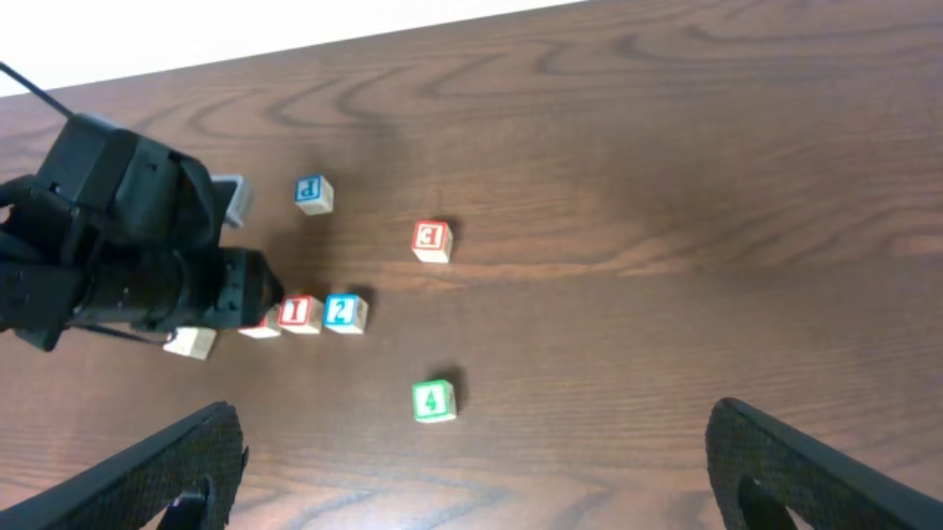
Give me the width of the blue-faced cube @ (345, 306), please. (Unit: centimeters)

3.8 cm.

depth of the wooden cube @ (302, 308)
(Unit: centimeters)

45.3 cm.

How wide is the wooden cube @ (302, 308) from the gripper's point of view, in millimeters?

38 mm.

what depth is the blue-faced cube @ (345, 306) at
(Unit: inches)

17.5 in.

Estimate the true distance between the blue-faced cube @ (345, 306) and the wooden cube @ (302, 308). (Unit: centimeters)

4.4 cm.

